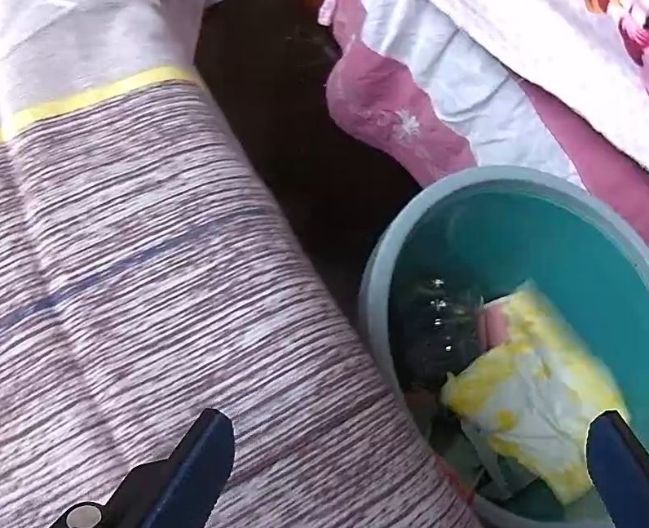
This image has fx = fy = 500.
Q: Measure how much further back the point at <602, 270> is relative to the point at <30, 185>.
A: Just about 15.3 cm.
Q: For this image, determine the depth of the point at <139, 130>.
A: Its depth is about 20.2 cm.
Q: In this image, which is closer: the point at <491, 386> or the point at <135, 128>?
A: The point at <135, 128>.
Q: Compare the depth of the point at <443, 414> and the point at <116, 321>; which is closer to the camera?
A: I'd say the point at <116, 321>.
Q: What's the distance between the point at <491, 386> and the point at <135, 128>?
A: About 26.4 cm.
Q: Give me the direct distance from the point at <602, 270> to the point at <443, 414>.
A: I'd say 16.2 cm.
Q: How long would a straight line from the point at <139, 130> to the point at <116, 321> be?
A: Close to 8.5 cm.
